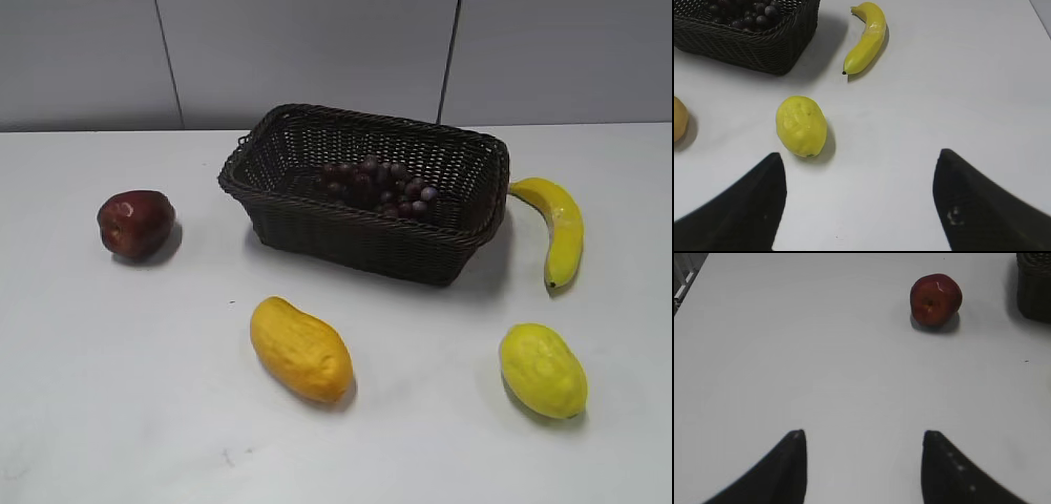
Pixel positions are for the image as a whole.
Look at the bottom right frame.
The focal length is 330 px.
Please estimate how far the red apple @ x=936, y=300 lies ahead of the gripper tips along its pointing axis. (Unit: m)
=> 0.36
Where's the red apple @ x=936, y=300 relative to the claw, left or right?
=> right
